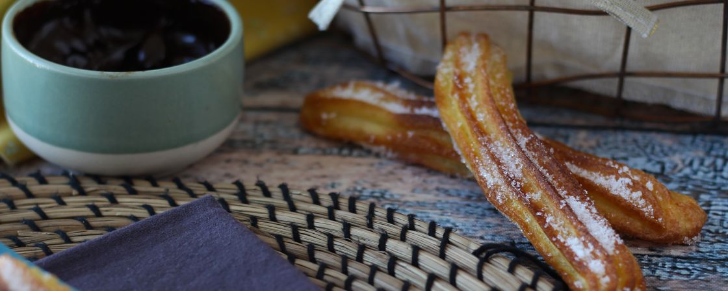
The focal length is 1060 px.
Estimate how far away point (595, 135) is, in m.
0.35
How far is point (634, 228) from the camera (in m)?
0.29
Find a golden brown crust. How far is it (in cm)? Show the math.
Pixel: (441, 157)
Edge pixels: (304, 102), (703, 221)
Size in the image = √((703 − 304)² + (221 − 102)²) = 416 px
Actual size ≈ 12.5 cm
Distance = focal length × actual size / size in the image = 1060 × 12.5 / 416 = 31.9 cm
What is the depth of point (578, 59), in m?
0.35
